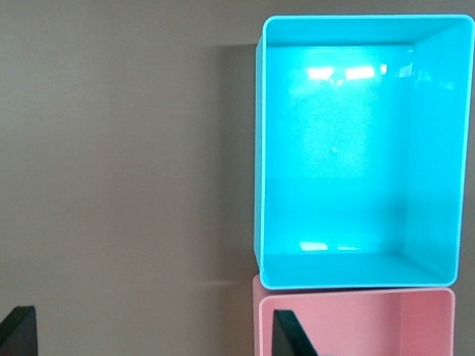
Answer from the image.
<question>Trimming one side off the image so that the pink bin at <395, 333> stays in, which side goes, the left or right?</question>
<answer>Left</answer>
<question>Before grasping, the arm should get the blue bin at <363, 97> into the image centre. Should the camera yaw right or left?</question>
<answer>Right</answer>
